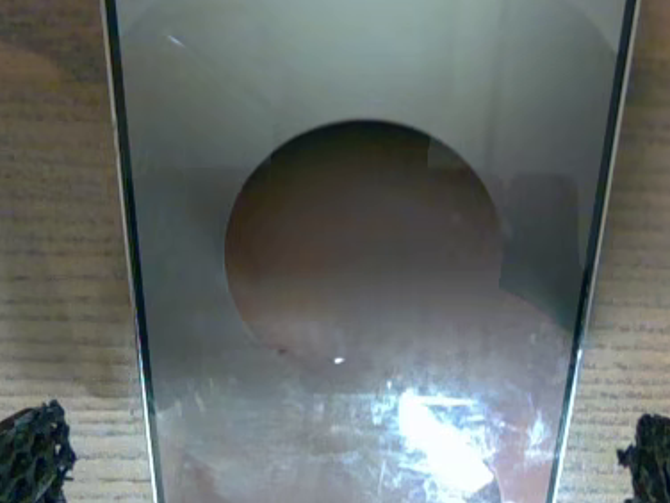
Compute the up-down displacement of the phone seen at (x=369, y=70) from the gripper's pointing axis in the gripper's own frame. 5.7 centimetres up
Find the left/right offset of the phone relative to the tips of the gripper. 0.2 centimetres to the right
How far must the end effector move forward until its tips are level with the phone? approx. 1.8 centimetres
